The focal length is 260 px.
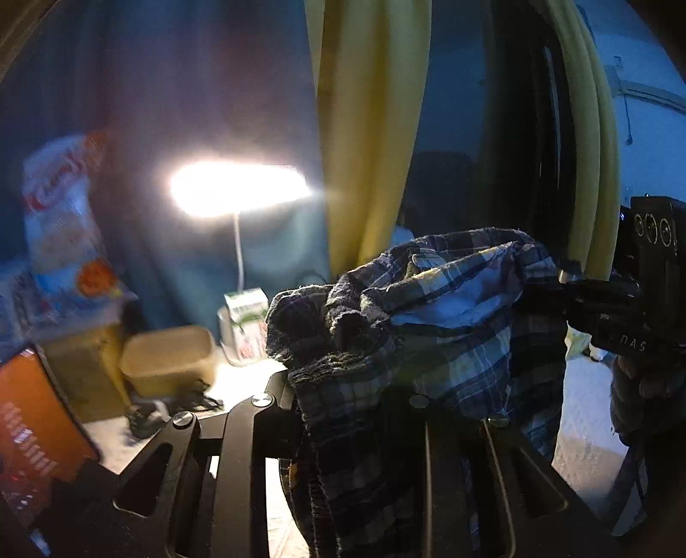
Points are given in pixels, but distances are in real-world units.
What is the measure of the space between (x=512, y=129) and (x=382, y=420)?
1.234 meters

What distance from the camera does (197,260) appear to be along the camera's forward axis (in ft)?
1.223

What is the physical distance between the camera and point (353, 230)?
479 mm

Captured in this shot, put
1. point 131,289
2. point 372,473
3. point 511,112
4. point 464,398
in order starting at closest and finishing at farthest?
point 372,473
point 464,398
point 131,289
point 511,112

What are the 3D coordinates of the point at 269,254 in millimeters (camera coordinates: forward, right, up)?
(413, -116, 49)

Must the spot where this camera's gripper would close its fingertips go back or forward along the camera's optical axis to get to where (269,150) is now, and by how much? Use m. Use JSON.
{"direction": "forward", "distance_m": 0.181}

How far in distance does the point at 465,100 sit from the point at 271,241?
939mm

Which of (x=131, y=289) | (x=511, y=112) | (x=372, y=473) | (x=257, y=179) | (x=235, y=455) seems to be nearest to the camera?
(x=235, y=455)

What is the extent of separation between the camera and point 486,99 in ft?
2.543

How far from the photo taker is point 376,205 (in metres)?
0.455

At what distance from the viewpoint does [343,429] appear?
7.9cm

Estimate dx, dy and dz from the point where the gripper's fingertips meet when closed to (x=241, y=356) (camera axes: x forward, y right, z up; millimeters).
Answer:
(279, -169, -84)

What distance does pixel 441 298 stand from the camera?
10.6 centimetres

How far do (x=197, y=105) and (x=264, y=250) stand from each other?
254 mm

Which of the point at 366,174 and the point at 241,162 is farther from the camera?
the point at 366,174

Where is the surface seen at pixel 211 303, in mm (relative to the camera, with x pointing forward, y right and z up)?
(421, -229, -32)

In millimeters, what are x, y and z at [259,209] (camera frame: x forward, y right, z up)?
(353, -118, 108)

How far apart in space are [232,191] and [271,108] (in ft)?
0.408

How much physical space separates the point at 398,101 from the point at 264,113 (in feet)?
0.731

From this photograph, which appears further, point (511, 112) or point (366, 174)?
point (511, 112)

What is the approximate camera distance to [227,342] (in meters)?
0.435

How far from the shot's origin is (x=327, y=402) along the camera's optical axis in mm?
80

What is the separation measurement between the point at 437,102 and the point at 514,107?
0.401 meters

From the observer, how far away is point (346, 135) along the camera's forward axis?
38.9 centimetres

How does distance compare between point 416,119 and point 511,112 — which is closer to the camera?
point 416,119

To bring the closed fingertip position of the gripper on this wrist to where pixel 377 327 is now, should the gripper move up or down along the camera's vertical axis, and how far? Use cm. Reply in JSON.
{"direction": "up", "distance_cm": 1.9}

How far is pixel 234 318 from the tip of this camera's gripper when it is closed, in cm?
30.3
